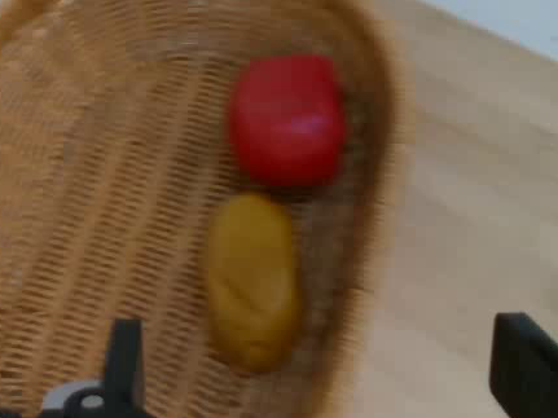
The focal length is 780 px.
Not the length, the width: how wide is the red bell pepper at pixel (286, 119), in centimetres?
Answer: 6.3 cm
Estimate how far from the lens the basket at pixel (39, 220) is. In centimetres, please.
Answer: 49.0 cm
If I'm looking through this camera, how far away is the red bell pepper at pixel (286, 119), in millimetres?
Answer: 413 mm
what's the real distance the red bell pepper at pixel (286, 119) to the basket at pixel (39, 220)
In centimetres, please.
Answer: 17.2 cm
